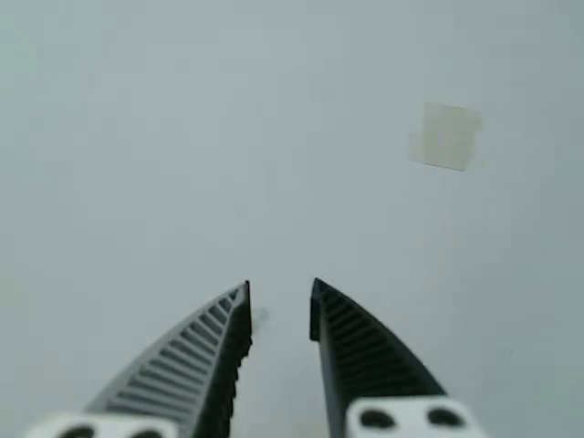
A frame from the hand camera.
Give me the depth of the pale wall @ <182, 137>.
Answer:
14.3 in
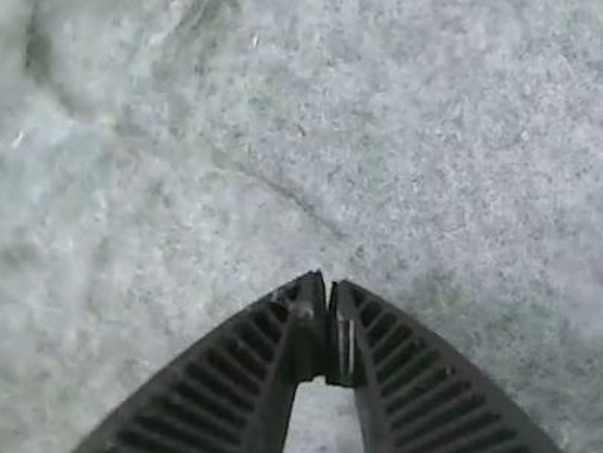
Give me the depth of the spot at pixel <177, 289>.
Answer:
6.4 in
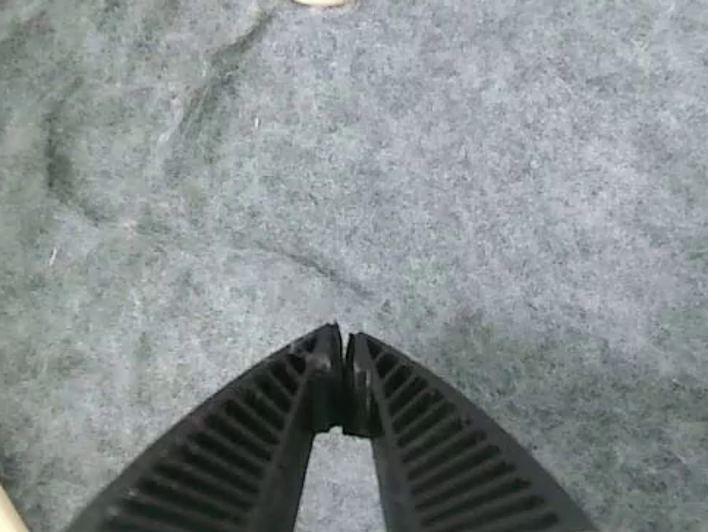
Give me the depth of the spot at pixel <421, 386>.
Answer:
4.4 in
